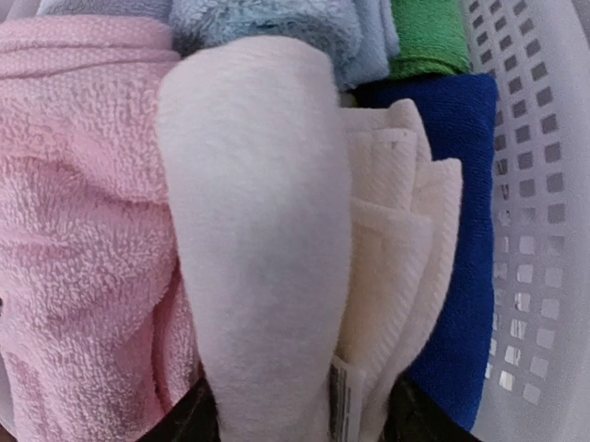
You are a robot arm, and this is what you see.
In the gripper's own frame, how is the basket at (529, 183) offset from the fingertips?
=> 8.0 cm to the right, then 6.2 cm up, then 2.5 cm forward
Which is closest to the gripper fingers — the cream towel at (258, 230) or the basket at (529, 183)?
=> the cream towel
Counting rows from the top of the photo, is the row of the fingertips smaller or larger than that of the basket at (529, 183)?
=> larger
